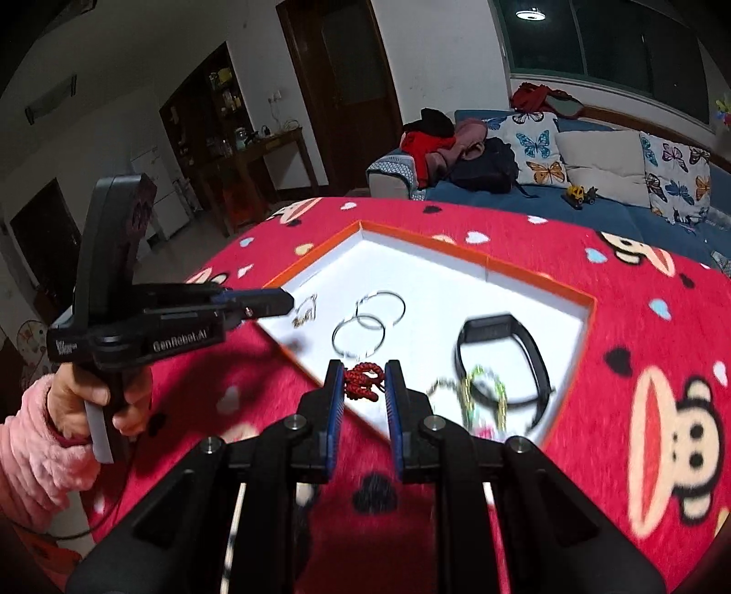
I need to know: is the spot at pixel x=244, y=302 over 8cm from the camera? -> yes
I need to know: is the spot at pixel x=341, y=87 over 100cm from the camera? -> yes
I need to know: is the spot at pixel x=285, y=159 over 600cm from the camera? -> no
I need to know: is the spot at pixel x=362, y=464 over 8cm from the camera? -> yes
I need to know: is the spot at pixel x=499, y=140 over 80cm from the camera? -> yes
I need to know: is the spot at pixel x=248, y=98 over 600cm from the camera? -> no
